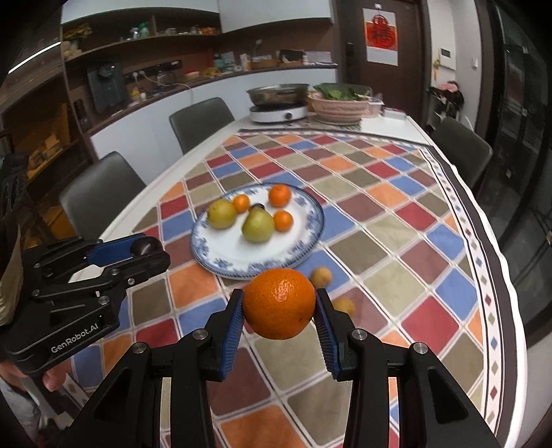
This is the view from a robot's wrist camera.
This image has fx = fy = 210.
1. dist pixel [302, 215] to pixel [260, 318], in millimetres? Tell me briefly.
~263 mm
2. In this picture, how far from the camera is pixel [130, 294], in millimetres? Tell me briefly.
Maybe 274 mm.
3. Distance, pixel [341, 190] to pixel [330, 111], in millimetres? Tell me briefly.
roughly 440 mm
4. Find the depth of pixel [205, 111]. [millimetres] Tell me briefly.
887 mm or so.
5. I need the depth offset of pixel [341, 190] relative to pixel [258, 282], please. [millimetres] Tell me briefly.
291 mm behind.
6. Please compute the straight-line distance between pixel [258, 282] and pixel [205, 111]. [millimetres] Tell me briefly.
About 1083 mm.
